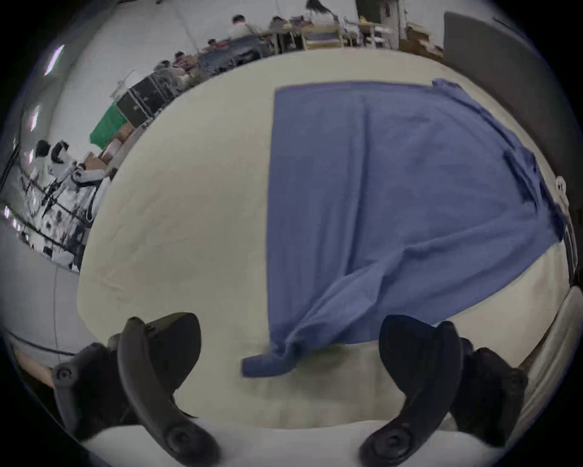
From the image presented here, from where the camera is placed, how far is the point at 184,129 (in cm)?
39.5

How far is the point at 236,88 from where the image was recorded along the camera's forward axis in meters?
0.45

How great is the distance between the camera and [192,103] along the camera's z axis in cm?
55.9

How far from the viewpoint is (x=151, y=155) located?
0.40 m
